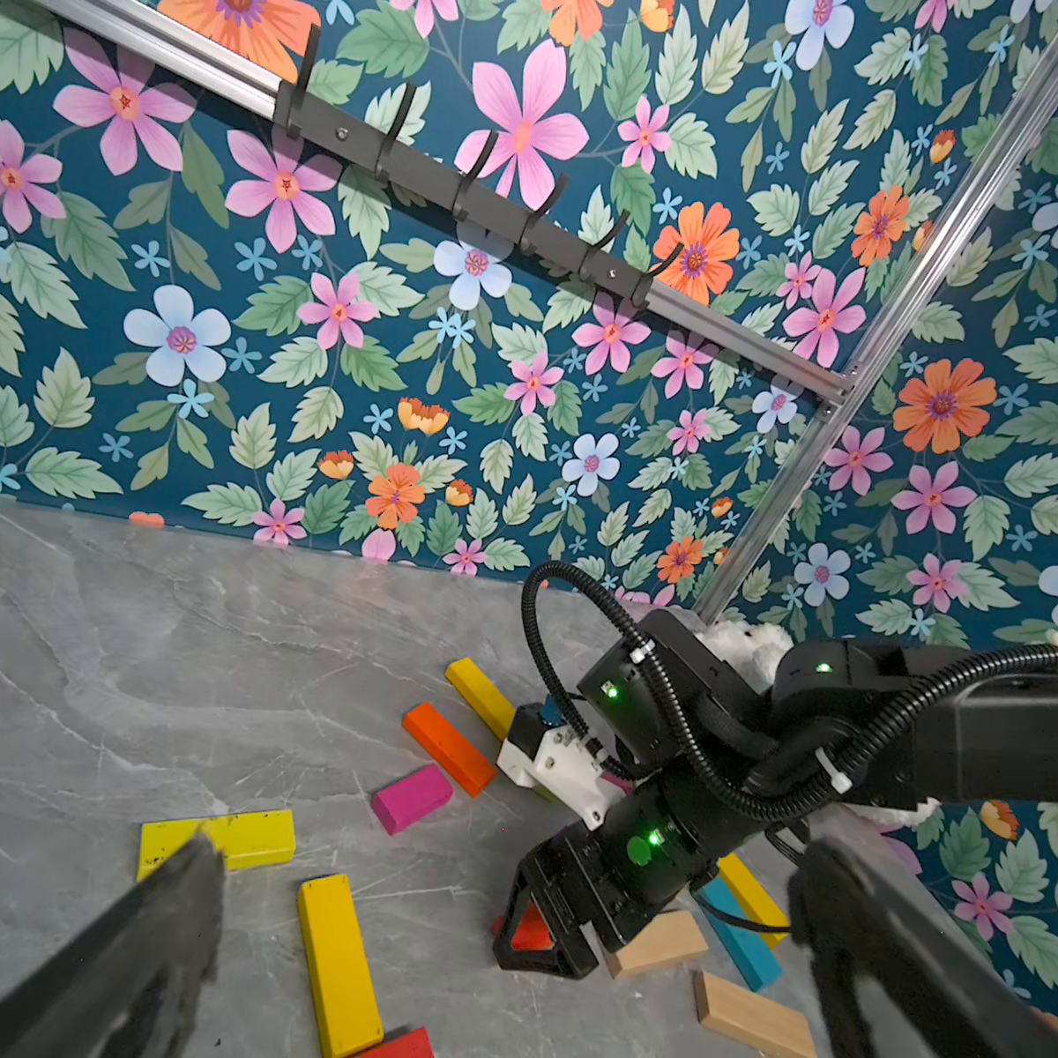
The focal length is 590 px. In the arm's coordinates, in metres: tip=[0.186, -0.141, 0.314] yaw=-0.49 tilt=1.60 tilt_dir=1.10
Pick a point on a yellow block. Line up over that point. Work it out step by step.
Yellow block: pixel (347, 1011)
Where the gripper would land: below the image
Gap right in the image ≈ 0.026 m
Gap up in the image ≈ 0.128 m
Image right, in the arm's axes = (cos(yaw), sin(yaw)) = (cos(-0.49), sin(-0.49)) = (0.882, -0.471)
Image up, in the arm's axes = (-sin(yaw), cos(yaw)) = (0.471, 0.882)
Move = gap right × image right + gap up × image up = 0.026 × (0.882, -0.471) + 0.128 × (0.471, 0.882) = (0.083, 0.101) m
New position = tip + move = (0.186, -0.141) + (0.083, 0.101) = (0.269, -0.040) m
Distance to move = √(0.083² + 0.101²) = 0.131 m
Already lined up (within 0.02 m)? 0.131 ≥ 0.02, so no
